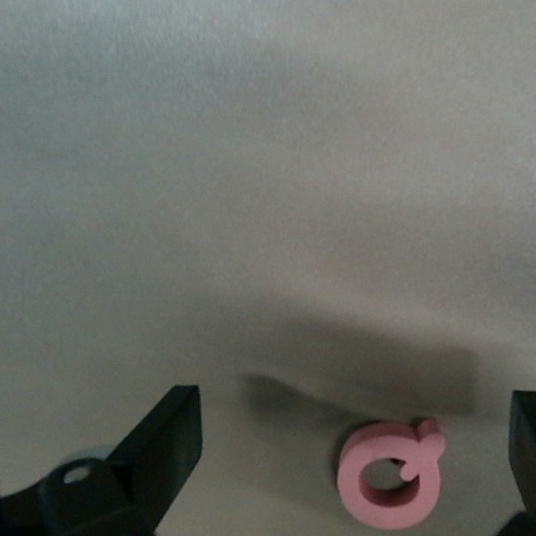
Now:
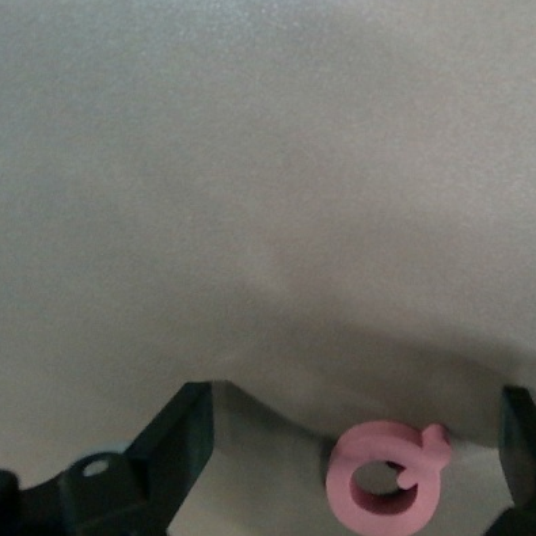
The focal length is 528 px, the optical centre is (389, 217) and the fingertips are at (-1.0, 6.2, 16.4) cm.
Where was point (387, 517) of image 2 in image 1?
[395, 509]
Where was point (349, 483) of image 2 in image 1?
[358, 481]
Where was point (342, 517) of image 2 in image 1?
[355, 512]
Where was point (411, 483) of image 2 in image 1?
[413, 475]
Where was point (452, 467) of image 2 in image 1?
[447, 454]
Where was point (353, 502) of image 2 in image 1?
[363, 498]
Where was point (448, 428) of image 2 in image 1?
[439, 420]
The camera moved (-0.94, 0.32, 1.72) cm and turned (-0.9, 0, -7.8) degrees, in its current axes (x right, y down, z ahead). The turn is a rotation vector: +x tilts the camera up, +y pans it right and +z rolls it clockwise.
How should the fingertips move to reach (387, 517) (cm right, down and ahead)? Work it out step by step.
Same point in image 1: (395, 509)
Lens distortion: small
With the camera's turn undone = (395, 509) rotated by (0.9, 0, 7.8) degrees = (356, 496)
Parallax in x = 356 − 387 = -31 px
Pixels from centre = 356 − 389 = -33 px
Depth = (focal length × move right − pixels from centre × move ahead) / parallax = (528 × (-0.94) − (-33) × 1.72) / (-31) = (-496.32 − (-56.76)) / (-31) = -439.56 / (-31) = 14.2 cm
Right of the camera = (x − centre x) × depth / focal length = (387 − 389) × 14.2 / 528 = -0.1 cm
Down from the camera = (y − centre y) × depth / focal length = (517 − 217) × 14.2 / 528 = 8.1 cm
From the fingertips = (right, down, depth) − fingertips = (-0.1, 8.1, 14.2) − (-1.0, 6.2, 16.4) = (0.9, 1.9, -2.2) cm
Between the fingers? maybe
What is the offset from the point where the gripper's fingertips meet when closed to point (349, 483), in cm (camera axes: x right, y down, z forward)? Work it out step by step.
Same point in image 1: (358, 481)
Lens distortion: small
With the camera's turn undone = (358, 481) rotated by (0.9, 0, 7.8) degrees = (324, 464)
Parallax in x = 324 − 349 = -25 px
Pixels from centre = 324 − 389 = -65 px
Depth = (focal length × move right − pixels from centre × move ahead) / parallax = (528 × (-0.94) − (-65) × 1.72) / (-25) = (-496.32 − (-111.8)) / (-25) = -384.52 / (-25) = 15.4 cm
Right of the camera = (x − centre x) × depth / focal length = (349 − 389) × 15.4 / 528 = -1.2 cm
Down from the camera = (y − centre y) × depth / focal length = (483 − 217) × 15.4 / 528 = 7.8 cm
From the fingertips = (right, down, depth) − fingertips = (-1.2, 7.8, 15.4) − (-1.0, 6.2, 16.4) = (-0.2, 1.6, -1.0) cm
Between the fingers? maybe
